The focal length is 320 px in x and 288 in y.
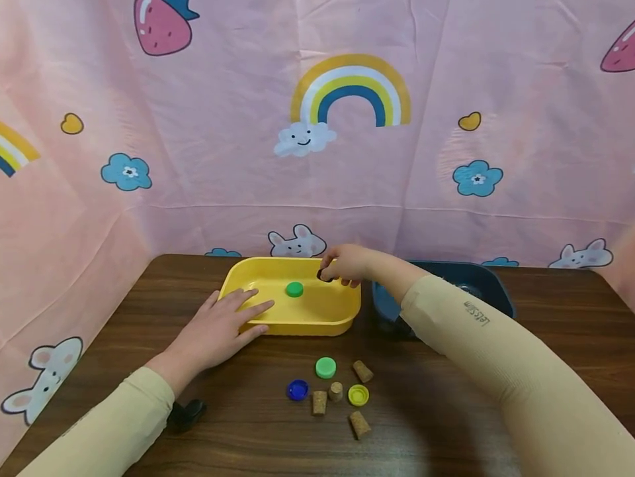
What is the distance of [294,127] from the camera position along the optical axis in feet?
1.69

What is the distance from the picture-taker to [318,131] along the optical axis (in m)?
0.52

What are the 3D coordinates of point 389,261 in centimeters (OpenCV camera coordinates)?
(9.8, 3.4, 42.9)

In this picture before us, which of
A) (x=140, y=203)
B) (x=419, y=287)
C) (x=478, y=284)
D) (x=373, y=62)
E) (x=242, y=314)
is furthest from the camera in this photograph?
(x=140, y=203)

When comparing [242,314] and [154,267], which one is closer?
[242,314]

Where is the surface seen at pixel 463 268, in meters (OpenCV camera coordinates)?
(0.292, 0.067, 0.614)

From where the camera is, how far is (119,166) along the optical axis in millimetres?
596

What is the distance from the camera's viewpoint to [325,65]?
45.1 centimetres

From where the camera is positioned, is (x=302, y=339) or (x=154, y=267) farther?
(x=154, y=267)

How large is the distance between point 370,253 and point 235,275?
296 millimetres

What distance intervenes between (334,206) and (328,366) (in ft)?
1.03

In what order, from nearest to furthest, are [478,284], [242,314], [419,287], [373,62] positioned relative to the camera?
[419,287] < [373,62] < [242,314] < [478,284]

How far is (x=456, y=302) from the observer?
1.116 feet

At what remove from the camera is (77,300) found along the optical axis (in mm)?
518

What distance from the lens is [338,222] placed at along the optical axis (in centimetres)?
64.1

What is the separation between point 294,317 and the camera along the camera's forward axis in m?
0.61

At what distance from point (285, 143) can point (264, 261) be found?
0.874 feet

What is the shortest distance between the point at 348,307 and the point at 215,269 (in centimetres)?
31.0

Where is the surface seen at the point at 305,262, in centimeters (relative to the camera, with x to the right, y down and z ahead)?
(-2.3, 5.7, 67.8)

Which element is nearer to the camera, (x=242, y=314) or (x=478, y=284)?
(x=242, y=314)

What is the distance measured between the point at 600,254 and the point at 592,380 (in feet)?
1.08

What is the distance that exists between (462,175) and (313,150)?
0.27 meters

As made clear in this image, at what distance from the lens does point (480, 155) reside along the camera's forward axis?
1.691 ft
